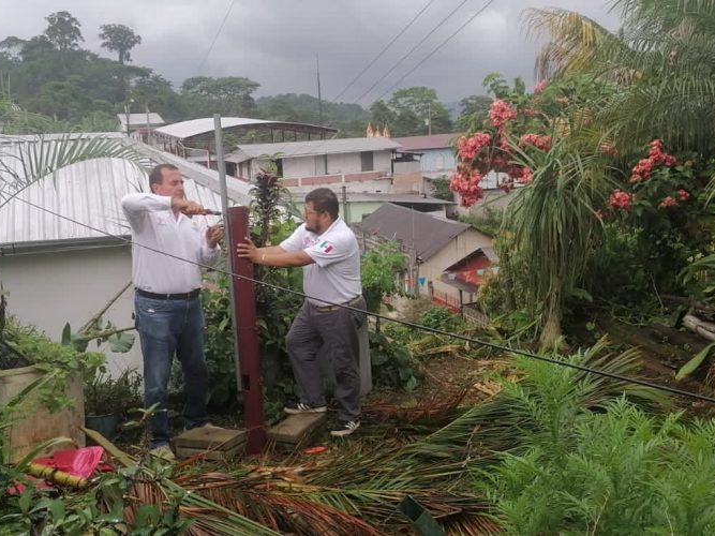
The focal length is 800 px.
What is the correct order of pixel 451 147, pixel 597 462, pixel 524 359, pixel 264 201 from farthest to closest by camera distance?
pixel 451 147, pixel 264 201, pixel 524 359, pixel 597 462

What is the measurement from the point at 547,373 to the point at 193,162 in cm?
1226

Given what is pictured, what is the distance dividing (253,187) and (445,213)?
1974 centimetres

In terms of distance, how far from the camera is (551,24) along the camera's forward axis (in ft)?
38.3

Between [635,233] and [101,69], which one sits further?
[101,69]

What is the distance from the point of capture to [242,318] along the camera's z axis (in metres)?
4.55

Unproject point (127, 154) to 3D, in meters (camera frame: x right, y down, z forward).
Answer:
(-1.52, -0.75, 5.31)

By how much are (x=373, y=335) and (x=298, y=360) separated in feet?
4.29

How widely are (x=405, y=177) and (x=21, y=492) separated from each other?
1079 inches

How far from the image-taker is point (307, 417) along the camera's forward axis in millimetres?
4927

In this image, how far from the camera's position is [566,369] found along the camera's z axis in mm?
2964

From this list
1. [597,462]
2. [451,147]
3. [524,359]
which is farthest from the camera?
[451,147]

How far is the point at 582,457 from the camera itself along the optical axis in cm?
251

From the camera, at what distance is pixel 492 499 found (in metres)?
2.72

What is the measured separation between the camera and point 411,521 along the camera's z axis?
9.67 ft

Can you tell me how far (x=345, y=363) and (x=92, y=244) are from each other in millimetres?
4318

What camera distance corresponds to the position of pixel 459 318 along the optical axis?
9066 mm

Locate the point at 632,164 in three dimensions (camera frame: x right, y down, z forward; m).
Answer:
(2.33, -0.88, 6.81)

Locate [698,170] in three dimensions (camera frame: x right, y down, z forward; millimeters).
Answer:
(2829, -805, 6664)

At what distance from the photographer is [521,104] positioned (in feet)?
25.4

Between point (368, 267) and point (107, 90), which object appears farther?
point (107, 90)

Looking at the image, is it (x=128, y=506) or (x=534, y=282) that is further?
(x=534, y=282)

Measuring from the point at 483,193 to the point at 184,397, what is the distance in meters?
4.02
